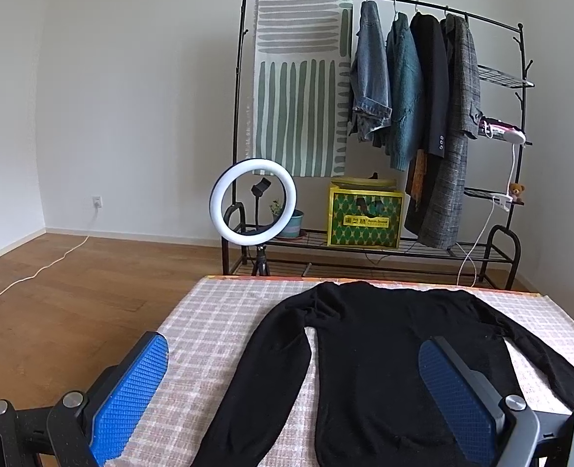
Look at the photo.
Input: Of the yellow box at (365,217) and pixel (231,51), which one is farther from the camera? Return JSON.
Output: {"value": "pixel (231,51)"}
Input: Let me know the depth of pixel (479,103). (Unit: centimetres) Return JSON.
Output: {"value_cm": 95}
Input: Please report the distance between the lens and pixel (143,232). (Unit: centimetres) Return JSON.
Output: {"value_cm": 194}
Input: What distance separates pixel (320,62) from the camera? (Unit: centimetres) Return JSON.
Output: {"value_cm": 117}
